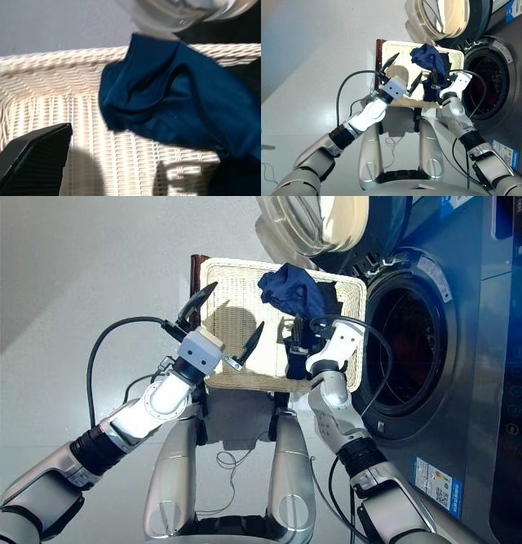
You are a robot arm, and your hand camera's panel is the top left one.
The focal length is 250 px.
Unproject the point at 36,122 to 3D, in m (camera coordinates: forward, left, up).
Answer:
(0.343, 0.121, -0.031)

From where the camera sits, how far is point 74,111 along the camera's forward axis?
34.3 centimetres

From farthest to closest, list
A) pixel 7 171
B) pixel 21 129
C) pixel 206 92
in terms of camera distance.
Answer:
pixel 21 129 → pixel 206 92 → pixel 7 171

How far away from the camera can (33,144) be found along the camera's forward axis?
0.270ft

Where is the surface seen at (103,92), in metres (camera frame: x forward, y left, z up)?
(0.288, 0.029, 0.006)

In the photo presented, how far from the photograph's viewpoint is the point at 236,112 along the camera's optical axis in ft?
0.732

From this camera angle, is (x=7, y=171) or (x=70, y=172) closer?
(x=7, y=171)

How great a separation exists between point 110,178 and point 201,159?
112 millimetres

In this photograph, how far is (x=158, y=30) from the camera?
0.400 meters

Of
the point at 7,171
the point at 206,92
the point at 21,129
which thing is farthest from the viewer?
the point at 21,129

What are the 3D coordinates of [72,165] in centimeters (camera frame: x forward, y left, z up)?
(31.5, 7.1, -8.3)

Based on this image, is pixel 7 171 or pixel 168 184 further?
pixel 168 184

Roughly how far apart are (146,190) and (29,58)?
20.7cm

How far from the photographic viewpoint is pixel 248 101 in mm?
223

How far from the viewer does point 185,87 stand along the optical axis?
0.810 feet

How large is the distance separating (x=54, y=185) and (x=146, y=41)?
0.192 meters

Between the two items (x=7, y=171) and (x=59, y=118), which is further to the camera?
(x=59, y=118)

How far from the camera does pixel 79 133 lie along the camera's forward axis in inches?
13.00

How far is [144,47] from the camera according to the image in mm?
256

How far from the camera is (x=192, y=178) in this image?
291mm

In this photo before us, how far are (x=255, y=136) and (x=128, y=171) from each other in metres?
0.154

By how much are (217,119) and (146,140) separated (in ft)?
0.375
